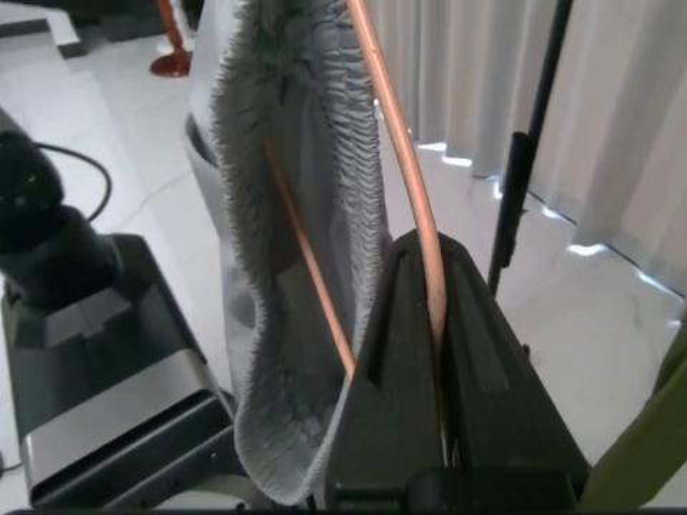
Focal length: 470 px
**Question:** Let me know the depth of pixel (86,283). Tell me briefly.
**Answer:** Measured from the camera, pixel (86,283) is 47.7 centimeters away.

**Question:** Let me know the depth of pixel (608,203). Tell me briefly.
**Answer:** Measured from the camera, pixel (608,203) is 142.5 centimeters away.

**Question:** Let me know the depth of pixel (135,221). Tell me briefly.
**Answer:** Measured from the camera, pixel (135,221) is 184.8 centimeters away.

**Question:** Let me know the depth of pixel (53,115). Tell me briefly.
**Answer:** Measured from the camera, pixel (53,115) is 257.8 centimeters away.

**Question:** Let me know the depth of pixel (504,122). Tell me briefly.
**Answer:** Measured from the camera, pixel (504,122) is 170.0 centimeters away.

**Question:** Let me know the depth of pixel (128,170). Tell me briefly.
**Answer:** Measured from the camera, pixel (128,170) is 212.3 centimeters away.

